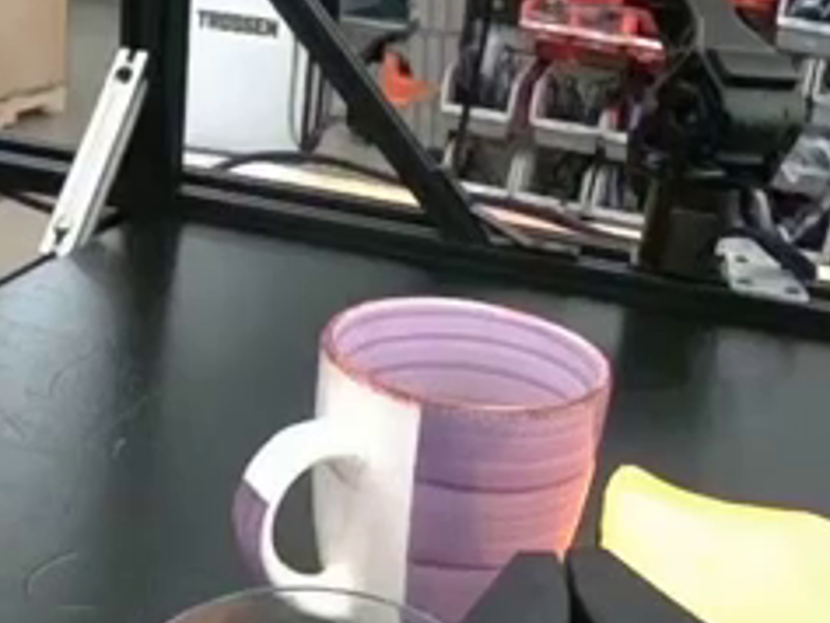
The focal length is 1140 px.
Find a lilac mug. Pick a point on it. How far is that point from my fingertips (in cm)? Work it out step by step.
Where the fingertips would meet: at (556, 598), depth ≈ 10.9 cm
Lilac mug: at (446, 446), depth ≈ 30.4 cm
Forward = object depth - fingertip depth = 30.4 - 10.9 = 19.5 cm
Right of the fingertips ≈ -1.0 cm
Down from the fingertips ≈ -0.7 cm
Straight-line distance = √(forward² + right² + down²) = √(19.5² + (-1.0)² + (-0.7)²) = 19.5 cm
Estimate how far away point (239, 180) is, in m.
0.801
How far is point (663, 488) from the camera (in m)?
0.477
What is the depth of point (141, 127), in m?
0.742
